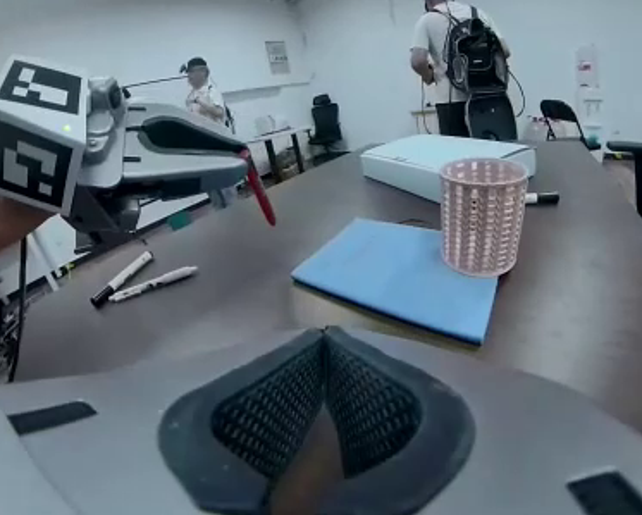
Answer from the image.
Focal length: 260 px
The range from the camera to the spot at (x=255, y=30) is 3.05 metres.
Between the spot at (x=269, y=47) and the spot at (x=131, y=26), the one lying at greater depth is the spot at (x=269, y=47).
The scene depth at the spot at (x=186, y=59) is 2.57 metres.
Weighing the spot at (x=281, y=316) against the spot at (x=262, y=150) for camera distance, the nearer is the spot at (x=281, y=316).
